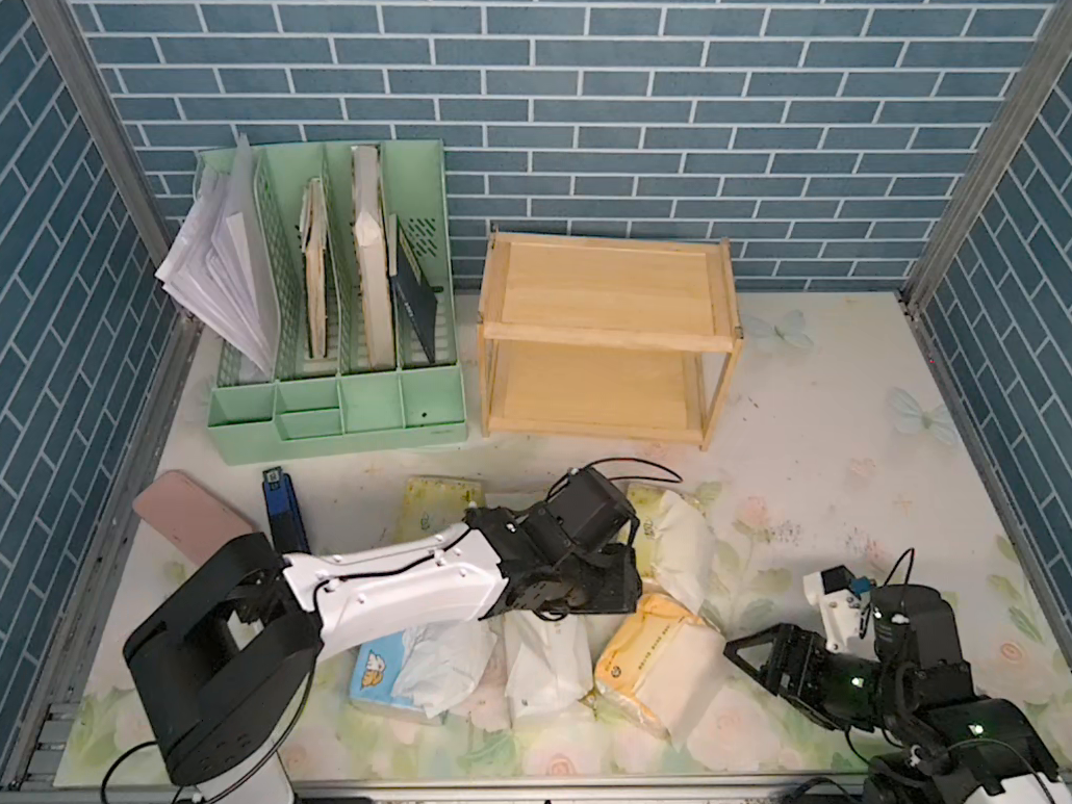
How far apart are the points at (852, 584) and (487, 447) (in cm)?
48.9
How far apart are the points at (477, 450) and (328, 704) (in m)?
0.36
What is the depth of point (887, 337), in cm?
120.2
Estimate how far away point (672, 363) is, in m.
1.14
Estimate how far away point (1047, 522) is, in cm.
98.5
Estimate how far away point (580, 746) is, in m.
0.81
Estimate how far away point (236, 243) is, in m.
0.91
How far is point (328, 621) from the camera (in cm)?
47.1
